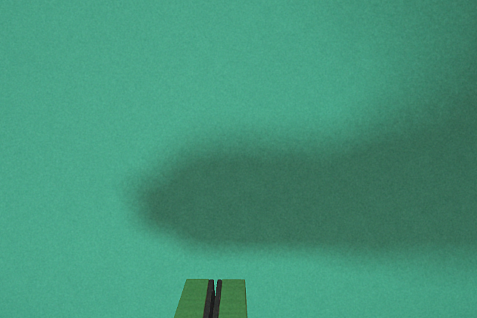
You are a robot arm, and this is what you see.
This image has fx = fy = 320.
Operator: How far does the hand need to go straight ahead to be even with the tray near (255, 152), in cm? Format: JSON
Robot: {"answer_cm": 3.1}
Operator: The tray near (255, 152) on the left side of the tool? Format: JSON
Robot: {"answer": false}
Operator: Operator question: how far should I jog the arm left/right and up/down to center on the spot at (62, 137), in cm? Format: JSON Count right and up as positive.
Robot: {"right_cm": -5.1, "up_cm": 4.0}
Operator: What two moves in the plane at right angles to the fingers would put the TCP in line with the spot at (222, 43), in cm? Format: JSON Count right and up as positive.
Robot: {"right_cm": 0.2, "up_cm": 6.9}
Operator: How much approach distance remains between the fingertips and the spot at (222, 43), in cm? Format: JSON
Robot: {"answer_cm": 3.1}
